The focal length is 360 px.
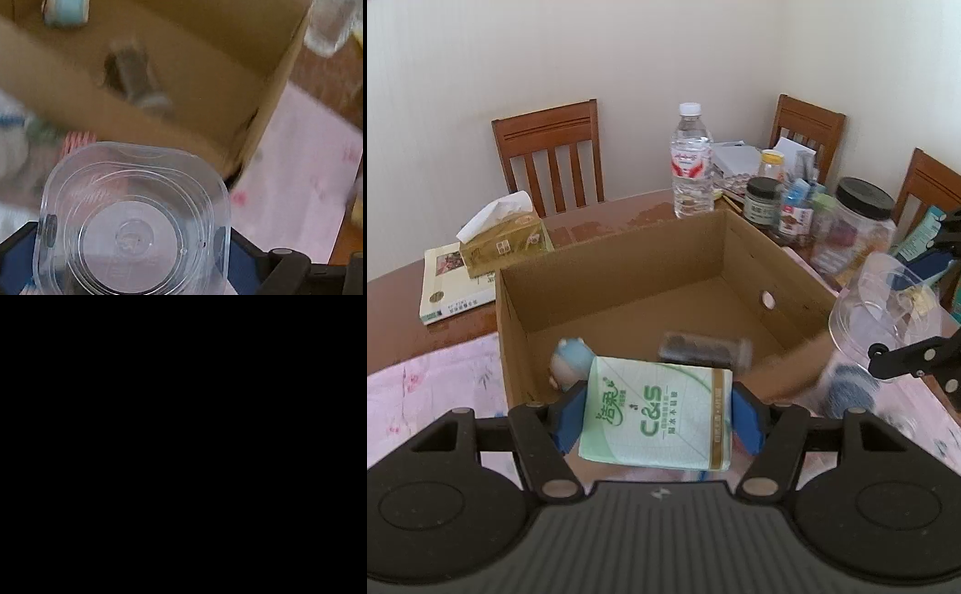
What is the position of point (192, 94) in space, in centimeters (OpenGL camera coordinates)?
(1.2, 5.6, -38.7)

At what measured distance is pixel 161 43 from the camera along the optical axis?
415mm

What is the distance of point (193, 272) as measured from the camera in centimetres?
12.3

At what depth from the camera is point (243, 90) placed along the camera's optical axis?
0.411 metres

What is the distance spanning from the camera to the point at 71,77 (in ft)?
0.778

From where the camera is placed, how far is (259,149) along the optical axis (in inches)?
14.74

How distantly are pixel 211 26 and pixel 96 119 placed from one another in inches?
8.58

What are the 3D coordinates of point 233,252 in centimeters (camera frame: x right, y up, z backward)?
(1.8, -3.5, -12.1)

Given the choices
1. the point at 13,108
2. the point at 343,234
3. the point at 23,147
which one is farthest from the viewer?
the point at 343,234

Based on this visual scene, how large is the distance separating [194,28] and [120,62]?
5.33 inches

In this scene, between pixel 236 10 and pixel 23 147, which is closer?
pixel 23 147

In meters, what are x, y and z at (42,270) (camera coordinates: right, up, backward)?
(-0.047, -0.043, -0.116)

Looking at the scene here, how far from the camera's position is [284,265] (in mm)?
90

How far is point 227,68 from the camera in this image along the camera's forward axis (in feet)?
1.382

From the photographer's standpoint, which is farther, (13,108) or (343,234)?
(343,234)

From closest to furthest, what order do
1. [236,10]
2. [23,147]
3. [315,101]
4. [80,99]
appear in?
[80,99] < [23,147] < [236,10] < [315,101]

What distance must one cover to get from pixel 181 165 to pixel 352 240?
29.4 centimetres

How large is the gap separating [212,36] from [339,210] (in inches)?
9.57

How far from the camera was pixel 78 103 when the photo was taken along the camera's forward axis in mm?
257

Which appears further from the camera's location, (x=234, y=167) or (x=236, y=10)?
(x=236, y=10)

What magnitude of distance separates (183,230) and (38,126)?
0.768ft

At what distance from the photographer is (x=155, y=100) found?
0.306 metres

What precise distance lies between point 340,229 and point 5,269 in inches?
13.49
